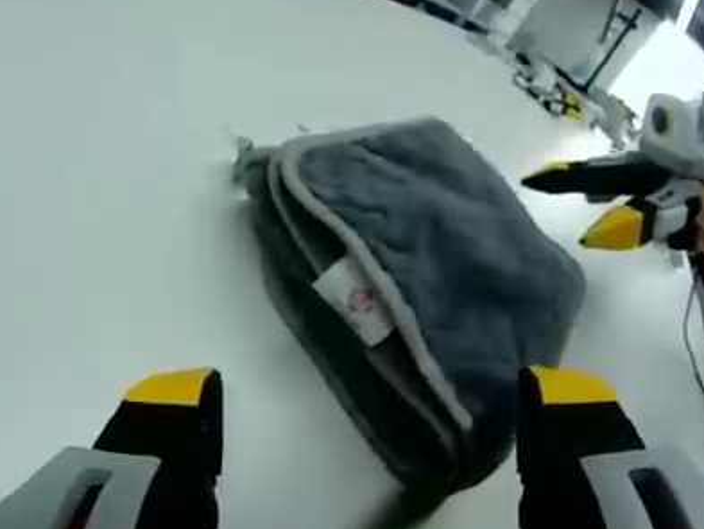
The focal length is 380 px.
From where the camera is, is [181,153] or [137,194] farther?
[181,153]

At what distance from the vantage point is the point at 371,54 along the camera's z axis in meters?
0.47

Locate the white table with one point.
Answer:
[0, 137]

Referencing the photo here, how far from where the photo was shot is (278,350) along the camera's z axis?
0.534ft

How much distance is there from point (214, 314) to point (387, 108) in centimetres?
29.9

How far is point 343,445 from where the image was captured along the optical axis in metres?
0.15

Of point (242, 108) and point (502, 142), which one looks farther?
point (502, 142)

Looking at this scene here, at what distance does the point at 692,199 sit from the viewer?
21.0 cm

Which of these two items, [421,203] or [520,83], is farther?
[520,83]

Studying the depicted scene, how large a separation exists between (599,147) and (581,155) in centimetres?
44.3

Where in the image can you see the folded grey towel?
(412,271)

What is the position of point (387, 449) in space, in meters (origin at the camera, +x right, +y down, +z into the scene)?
(0.015, 0.081, 0.151)

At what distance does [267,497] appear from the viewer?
0.398ft

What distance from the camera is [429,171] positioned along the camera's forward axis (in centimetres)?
19.7

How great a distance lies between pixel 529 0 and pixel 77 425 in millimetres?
5319

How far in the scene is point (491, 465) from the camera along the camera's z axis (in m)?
0.12

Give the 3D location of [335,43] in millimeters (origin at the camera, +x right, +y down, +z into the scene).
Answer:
(-23, -285, 436)

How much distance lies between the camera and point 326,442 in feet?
0.48

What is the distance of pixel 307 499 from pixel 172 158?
7.32 inches
